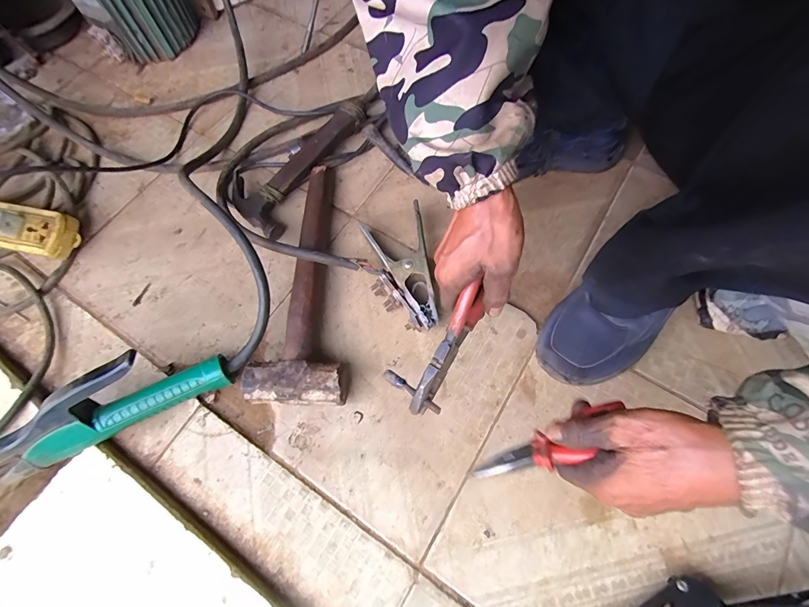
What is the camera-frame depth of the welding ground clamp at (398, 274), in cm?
44.7
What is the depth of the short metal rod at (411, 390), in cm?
34.7
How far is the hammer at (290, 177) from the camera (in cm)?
51.3
